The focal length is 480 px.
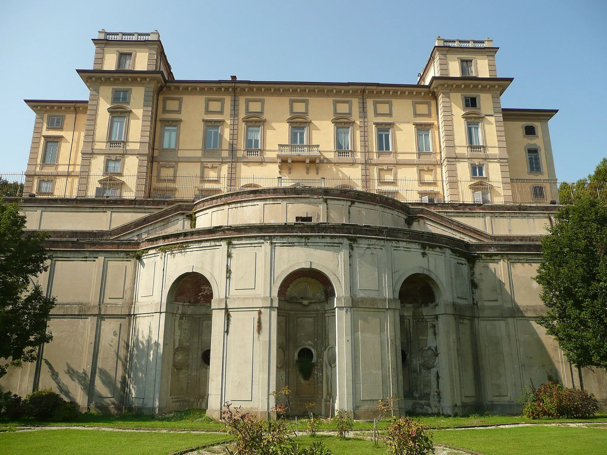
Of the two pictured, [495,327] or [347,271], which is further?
[495,327]

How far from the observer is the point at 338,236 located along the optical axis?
21.6 meters

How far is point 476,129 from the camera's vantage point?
41844 millimetres

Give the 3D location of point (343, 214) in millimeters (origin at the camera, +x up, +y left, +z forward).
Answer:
(712, -2103, 25375)

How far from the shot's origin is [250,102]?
42625mm

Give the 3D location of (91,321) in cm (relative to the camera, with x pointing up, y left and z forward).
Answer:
(-472, 1065, 2419)

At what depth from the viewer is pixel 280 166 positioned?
40.9 metres

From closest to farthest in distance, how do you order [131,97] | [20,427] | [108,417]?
[20,427]
[108,417]
[131,97]

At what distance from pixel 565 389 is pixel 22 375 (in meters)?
25.6

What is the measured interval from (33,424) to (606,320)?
24.5 meters

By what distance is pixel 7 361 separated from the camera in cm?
2314

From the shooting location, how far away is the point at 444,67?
42.8 m

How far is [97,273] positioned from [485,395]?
20.6m

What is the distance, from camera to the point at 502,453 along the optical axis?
14094mm

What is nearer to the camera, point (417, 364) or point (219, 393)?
point (219, 393)

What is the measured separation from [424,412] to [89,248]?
1892cm

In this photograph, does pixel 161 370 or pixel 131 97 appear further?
pixel 131 97

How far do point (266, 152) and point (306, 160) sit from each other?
366 centimetres

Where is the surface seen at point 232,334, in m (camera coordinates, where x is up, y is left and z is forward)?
(-4.60, 3.06, 20.70)

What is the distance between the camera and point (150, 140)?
40.5 metres

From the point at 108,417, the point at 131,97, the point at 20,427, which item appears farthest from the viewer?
the point at 131,97

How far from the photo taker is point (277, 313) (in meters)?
22.2

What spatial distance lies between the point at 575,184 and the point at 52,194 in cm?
4644
